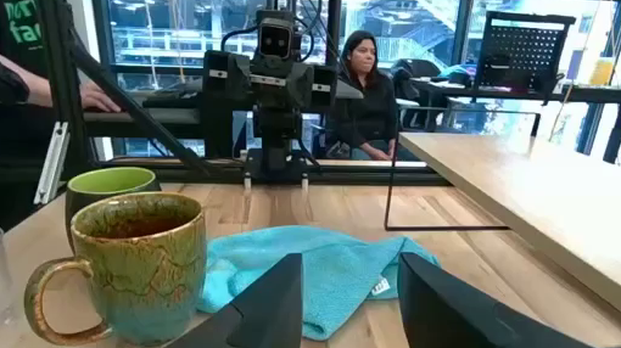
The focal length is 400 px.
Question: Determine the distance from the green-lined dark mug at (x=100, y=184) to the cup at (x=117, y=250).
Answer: 18.4 centimetres

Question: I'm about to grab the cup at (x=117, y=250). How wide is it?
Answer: 11.8 centimetres

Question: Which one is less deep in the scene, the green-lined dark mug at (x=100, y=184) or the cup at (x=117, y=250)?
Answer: the cup

